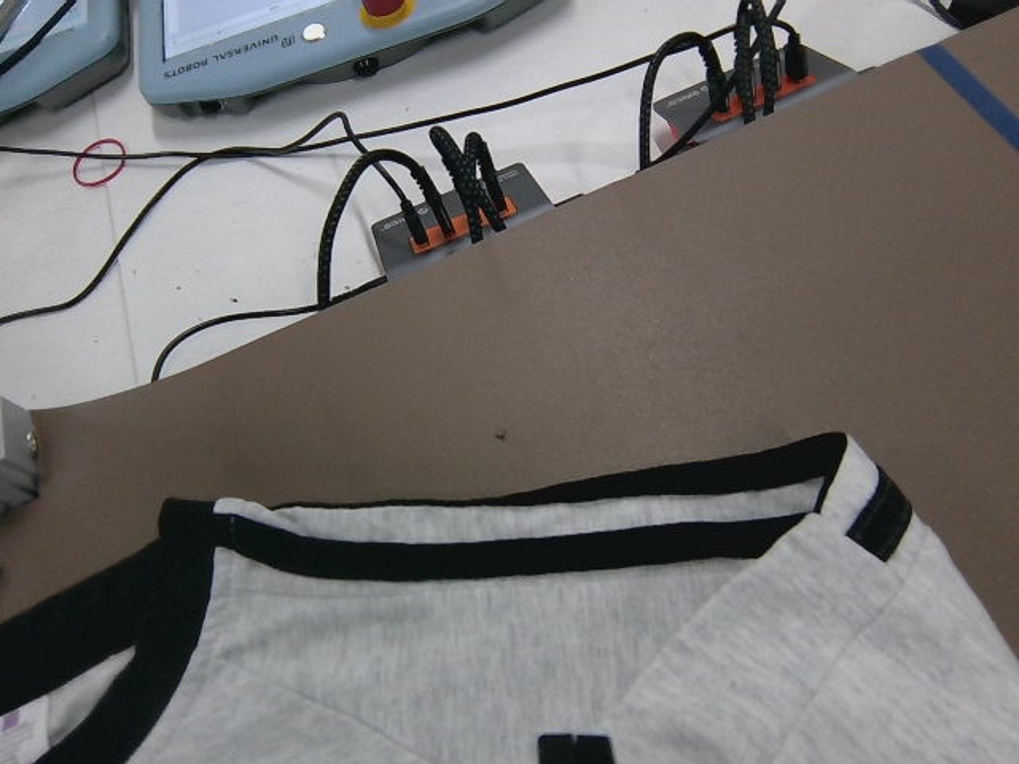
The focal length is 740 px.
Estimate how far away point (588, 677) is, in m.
0.203
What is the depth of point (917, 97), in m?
0.284
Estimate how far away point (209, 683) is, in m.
0.221
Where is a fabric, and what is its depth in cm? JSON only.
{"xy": [476, 670], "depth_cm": 21.1}
